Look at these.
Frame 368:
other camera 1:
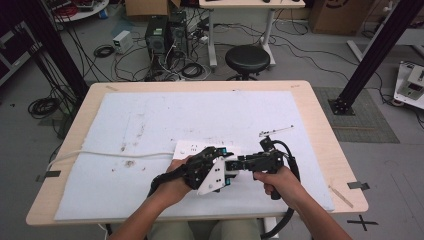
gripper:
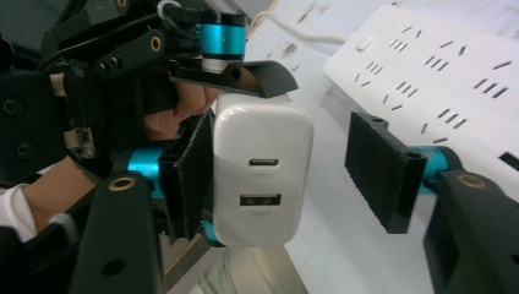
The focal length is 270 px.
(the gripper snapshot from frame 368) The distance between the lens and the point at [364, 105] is 21.8 cm.
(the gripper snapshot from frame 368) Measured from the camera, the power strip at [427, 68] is 19.1 cm away.
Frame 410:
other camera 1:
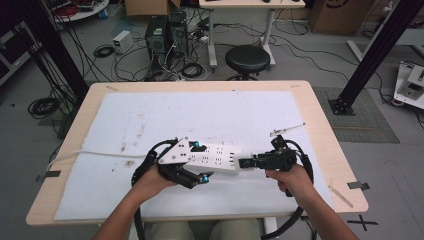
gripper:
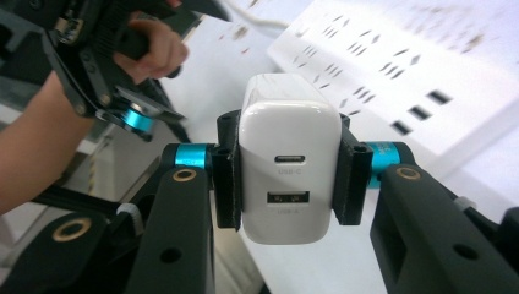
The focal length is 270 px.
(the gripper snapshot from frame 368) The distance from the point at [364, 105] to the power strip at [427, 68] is 5.0 cm.
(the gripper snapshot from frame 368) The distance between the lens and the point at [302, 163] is 7.6 cm.
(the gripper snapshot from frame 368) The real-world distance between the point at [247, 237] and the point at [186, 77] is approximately 5.6 cm.
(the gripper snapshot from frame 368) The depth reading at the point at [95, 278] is 4.7 cm.
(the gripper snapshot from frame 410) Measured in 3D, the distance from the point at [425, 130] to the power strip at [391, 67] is 5.8 cm.
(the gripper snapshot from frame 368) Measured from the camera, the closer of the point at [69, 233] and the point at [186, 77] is the point at [69, 233].
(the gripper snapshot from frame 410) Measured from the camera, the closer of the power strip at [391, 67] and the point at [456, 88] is the point at [456, 88].
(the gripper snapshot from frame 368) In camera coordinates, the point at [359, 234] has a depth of 20.3 cm.
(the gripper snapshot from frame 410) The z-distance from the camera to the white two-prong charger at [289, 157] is 8.7 cm.
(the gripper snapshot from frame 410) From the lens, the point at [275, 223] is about 9.8 cm away.
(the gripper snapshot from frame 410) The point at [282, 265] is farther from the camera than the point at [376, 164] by 12.8 cm.
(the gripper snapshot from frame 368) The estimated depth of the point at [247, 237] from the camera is 8.4 cm.
